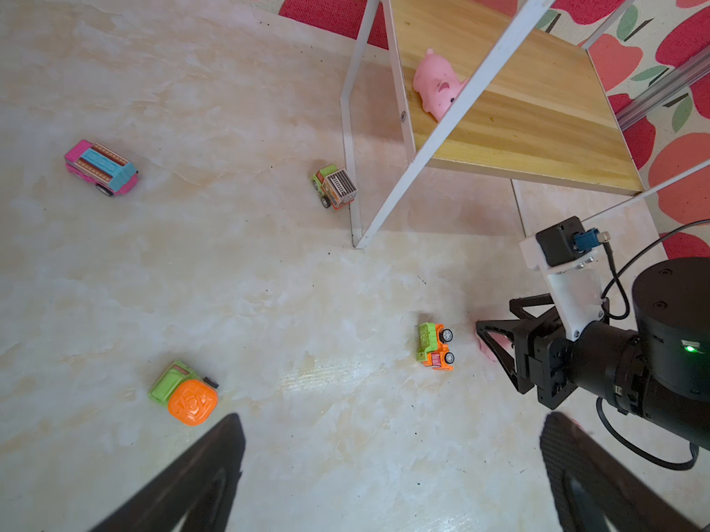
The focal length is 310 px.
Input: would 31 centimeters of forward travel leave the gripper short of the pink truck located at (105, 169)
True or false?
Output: False
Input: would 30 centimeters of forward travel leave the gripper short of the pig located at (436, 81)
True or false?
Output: False
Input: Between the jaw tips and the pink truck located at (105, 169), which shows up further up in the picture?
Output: In the picture, the pink truck located at (105, 169) appears further up.
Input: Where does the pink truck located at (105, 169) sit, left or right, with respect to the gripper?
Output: Left, I think.
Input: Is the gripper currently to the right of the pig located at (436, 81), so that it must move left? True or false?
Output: False
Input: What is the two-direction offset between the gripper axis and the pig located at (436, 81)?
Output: The sideways and vertical offset from the gripper's axis to the pig located at (436, 81) is 3.3 centimeters right and 9.0 centimeters up.
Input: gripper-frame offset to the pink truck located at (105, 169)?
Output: Move the gripper 23.4 centimeters left, 3.0 centimeters up and 19.5 centimeters forward.
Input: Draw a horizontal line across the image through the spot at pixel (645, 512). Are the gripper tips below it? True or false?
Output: False.
